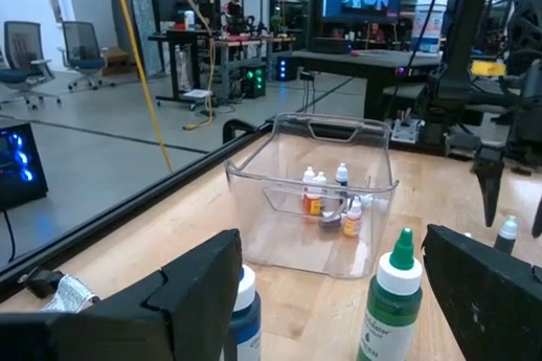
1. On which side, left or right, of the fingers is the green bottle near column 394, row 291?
Pretty sure it's right.
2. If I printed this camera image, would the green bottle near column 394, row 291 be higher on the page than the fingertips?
No.
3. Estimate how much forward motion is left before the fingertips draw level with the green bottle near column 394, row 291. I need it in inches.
Approx. 3 inches.
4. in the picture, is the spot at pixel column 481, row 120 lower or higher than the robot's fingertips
The spot at pixel column 481, row 120 is higher in the picture.
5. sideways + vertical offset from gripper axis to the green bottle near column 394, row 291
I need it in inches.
Go 2 inches to the right and 3 inches down.
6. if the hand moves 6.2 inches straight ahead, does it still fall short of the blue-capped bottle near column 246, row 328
no
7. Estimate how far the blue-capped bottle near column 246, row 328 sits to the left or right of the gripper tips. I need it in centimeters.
Should be 4 centimeters to the left.
